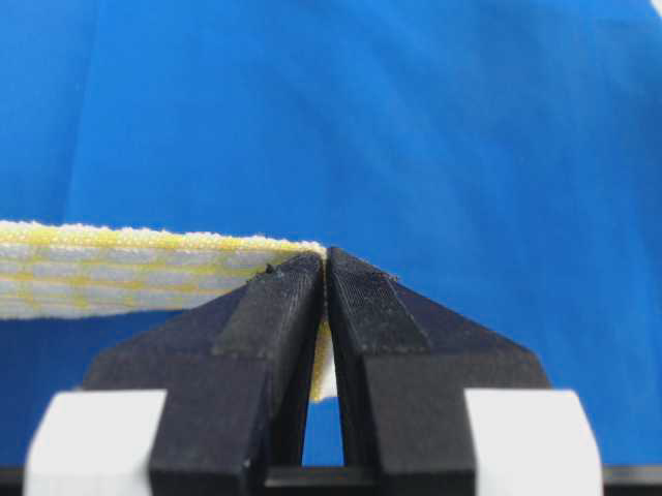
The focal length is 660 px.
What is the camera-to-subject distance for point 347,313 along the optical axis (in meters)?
0.113

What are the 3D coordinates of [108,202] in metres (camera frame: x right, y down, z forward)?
(-0.085, -0.017, 0.266)

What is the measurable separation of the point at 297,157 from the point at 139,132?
70 mm

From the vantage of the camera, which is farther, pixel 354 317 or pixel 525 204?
pixel 525 204

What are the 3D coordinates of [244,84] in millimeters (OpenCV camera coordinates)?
(-35, -75, 307)

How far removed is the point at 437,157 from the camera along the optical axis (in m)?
0.317

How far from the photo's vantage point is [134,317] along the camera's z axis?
0.817 ft

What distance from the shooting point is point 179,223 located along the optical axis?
0.270m

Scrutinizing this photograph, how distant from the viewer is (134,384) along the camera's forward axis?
8.4 cm

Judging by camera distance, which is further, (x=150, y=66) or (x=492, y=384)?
(x=150, y=66)

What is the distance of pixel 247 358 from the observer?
0.300 feet

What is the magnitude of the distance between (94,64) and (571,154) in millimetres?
237

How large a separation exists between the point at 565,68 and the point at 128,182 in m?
0.243

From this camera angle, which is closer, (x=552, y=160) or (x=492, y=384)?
(x=492, y=384)

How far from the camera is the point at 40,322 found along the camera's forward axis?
0.242 m

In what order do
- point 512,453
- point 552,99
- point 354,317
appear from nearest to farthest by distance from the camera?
point 512,453, point 354,317, point 552,99

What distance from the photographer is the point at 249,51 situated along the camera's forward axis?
316 mm

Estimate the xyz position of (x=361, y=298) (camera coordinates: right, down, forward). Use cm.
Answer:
(0.8, 1.0, 11.9)

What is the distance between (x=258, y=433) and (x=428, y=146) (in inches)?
10.17

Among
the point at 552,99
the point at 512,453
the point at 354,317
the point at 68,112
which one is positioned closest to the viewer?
the point at 512,453

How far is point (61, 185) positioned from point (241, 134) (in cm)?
7.9

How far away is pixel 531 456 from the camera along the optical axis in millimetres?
70
